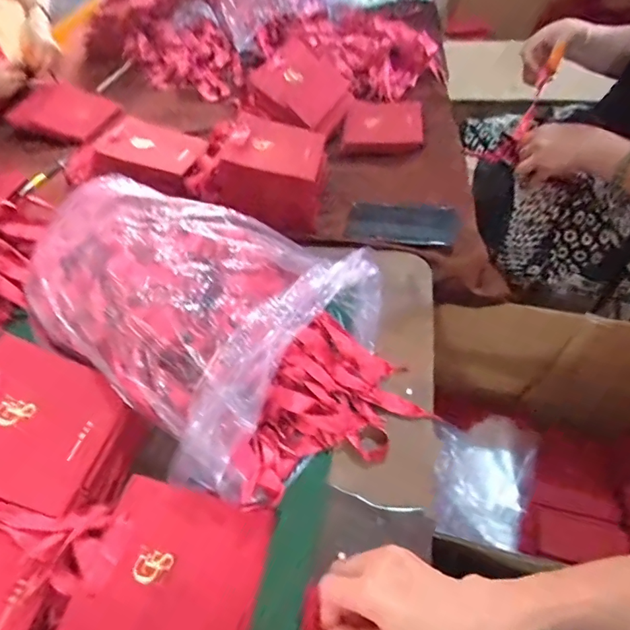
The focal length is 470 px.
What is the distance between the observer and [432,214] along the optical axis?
68.0 centimetres

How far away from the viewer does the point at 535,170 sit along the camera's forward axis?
29.23 inches

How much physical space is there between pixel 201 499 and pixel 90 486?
0.352 ft

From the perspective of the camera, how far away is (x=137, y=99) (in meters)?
1.039

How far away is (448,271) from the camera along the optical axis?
67.5cm

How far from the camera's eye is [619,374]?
2.761 ft

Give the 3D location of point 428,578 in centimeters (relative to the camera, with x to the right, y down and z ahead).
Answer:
(8.9, 20.5, 36.6)

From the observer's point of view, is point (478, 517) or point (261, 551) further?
point (478, 517)

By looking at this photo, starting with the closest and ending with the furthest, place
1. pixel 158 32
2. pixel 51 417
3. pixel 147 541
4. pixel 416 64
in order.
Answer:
1. pixel 147 541
2. pixel 51 417
3. pixel 416 64
4. pixel 158 32

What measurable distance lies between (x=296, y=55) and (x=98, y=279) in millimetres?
571

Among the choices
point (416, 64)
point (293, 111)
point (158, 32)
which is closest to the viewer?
point (293, 111)

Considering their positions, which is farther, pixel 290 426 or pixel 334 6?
pixel 334 6

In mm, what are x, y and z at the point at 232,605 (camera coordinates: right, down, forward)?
(-74, 260, 421)

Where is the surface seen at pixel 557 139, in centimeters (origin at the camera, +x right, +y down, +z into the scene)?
(35.9, -26.0, 69.8)

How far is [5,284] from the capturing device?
0.628m

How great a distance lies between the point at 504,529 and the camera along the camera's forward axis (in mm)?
738

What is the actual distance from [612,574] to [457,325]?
517 mm

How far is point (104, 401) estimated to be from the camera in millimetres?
487

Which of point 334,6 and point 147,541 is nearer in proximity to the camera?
point 147,541

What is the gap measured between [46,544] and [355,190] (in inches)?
29.37

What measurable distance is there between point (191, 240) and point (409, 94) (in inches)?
26.16

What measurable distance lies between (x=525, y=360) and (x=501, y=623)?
602 millimetres

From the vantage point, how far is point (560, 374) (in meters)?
0.872
